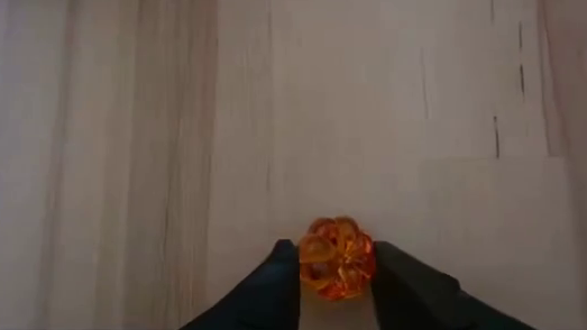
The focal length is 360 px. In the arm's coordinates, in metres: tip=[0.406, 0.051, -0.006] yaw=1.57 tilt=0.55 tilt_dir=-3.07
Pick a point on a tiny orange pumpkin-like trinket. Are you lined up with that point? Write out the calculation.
Tiny orange pumpkin-like trinket: at (337, 259)
Going straight down, the gripper lands at: (344, 262)
Error right in the picture: about -0.003 m
Error up in the picture: about 0.000 m
Picture right, in the arm's axes = (cos(yaw), sin(yaw)) = (cos(1.57), sin(1.57)) = (0.001, 1.000)
Picture up, in the arm's axes = (-sin(yaw), cos(yaw)) = (-1.000, 0.001)
Move = error right * picture right + error up * picture up = -0.003 * (0.001, 1.000) + 0.000 * (-1.000, 0.001) = (0.000, -0.003) m
Target = tip + move = (0.406, 0.051) + (0.000, -0.003) = (0.406, 0.048) m
Length of the move = sqrt(0.000^2 + (-0.003)^2) = 0.003 m
Lined up (within 0.02 m)? 0.003 < 0.02, so yes
